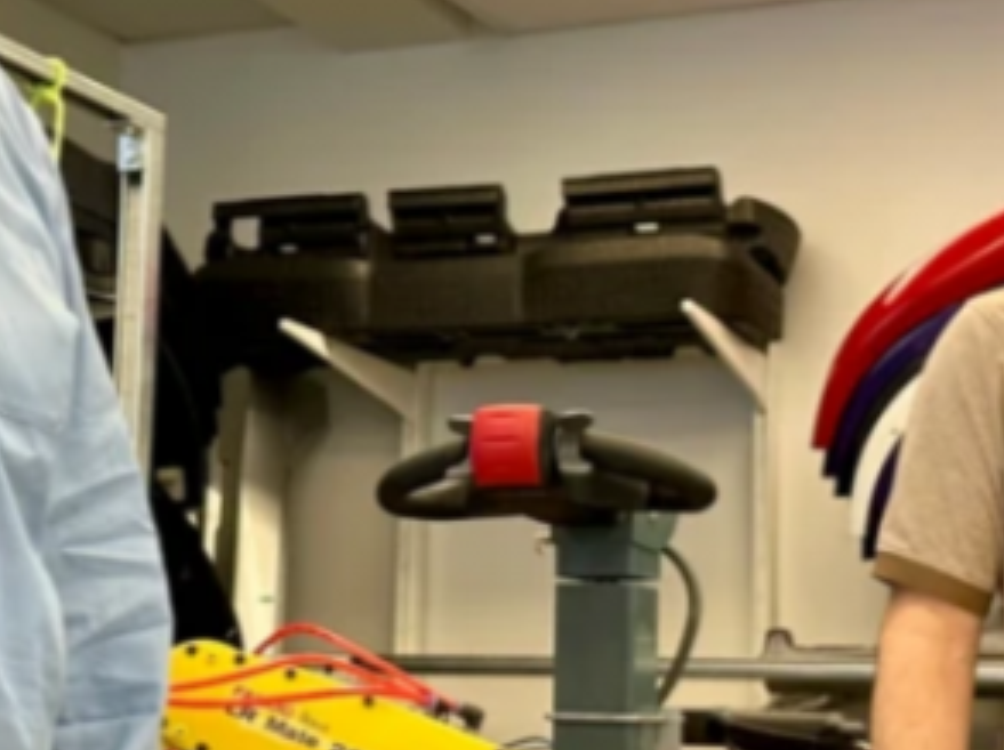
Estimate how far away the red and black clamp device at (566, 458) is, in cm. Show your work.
Edges: (379, 478), (716, 495)
True size ≈ 35.1 cm
Size in pixels = √((716 − 379)² + (495 − 478)²) = 337 px
Focal length ≈ 2080 px
Depth = focal length × true size / size in pixels = 2080 × 35.1 / 337 = 216.6 cm
